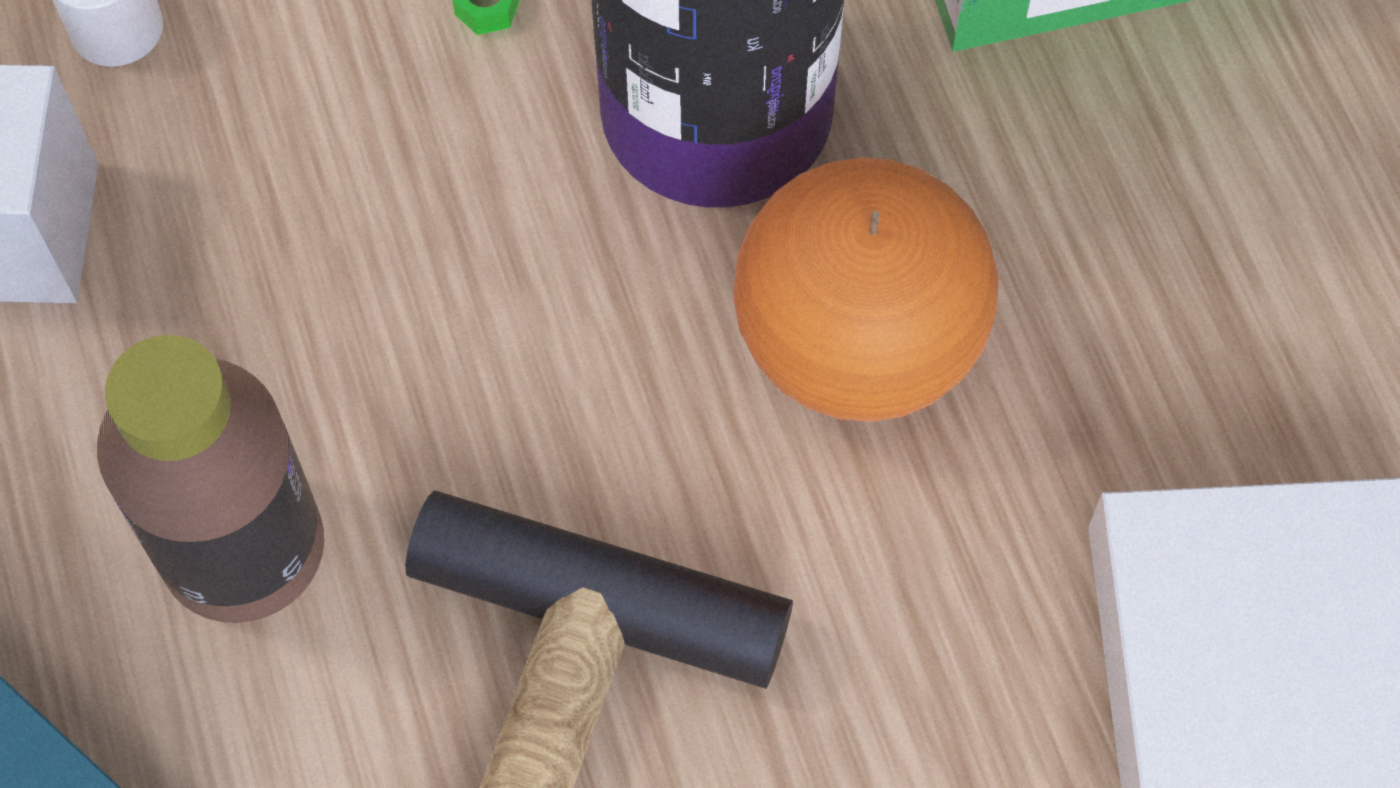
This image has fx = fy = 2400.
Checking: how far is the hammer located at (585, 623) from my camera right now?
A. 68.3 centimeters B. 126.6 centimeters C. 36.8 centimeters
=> A.
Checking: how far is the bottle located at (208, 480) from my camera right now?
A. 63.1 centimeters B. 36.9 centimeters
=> A.
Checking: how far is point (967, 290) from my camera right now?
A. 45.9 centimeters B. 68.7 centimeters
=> B.
